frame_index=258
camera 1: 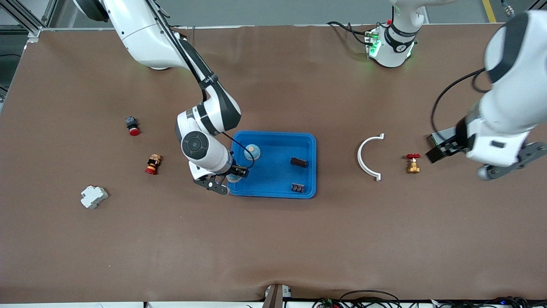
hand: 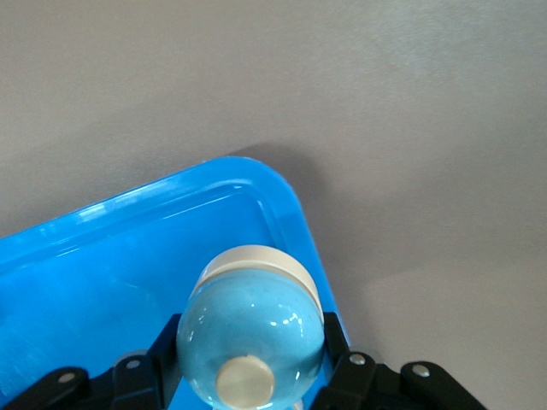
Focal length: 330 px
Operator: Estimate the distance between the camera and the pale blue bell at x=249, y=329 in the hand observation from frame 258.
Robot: Around 11.2 cm
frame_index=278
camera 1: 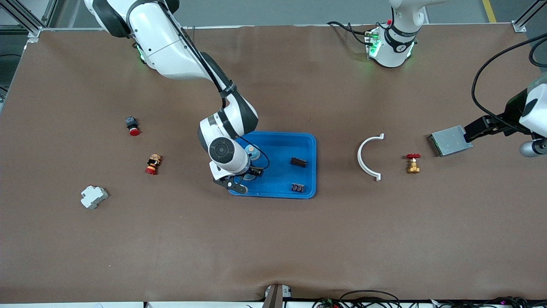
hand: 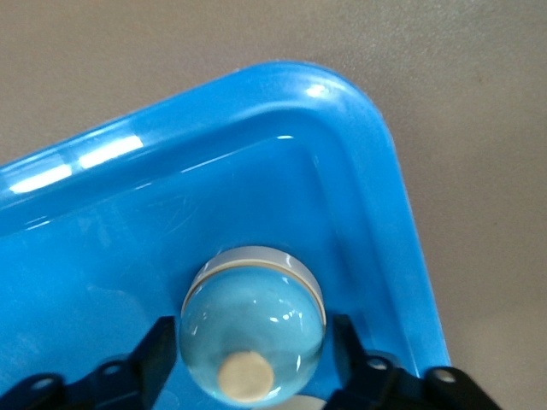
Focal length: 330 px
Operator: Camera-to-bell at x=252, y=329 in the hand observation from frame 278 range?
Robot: Around 12.0 cm
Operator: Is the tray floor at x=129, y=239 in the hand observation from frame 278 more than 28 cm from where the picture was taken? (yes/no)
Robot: No
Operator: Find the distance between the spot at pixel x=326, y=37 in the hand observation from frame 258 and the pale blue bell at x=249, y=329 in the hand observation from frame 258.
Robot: Around 15.3 cm
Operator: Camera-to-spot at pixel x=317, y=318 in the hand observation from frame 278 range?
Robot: Around 13.1 cm
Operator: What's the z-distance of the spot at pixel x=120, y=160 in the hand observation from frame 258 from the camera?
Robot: Around 20.4 cm
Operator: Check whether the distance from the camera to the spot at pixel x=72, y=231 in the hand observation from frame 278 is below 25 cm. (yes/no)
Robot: Yes
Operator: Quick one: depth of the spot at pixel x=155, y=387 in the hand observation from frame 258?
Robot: Around 9.5 cm
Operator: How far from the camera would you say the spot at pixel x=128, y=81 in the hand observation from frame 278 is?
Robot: Around 13.1 cm
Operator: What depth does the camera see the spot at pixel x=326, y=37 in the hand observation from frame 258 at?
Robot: Around 17.8 cm
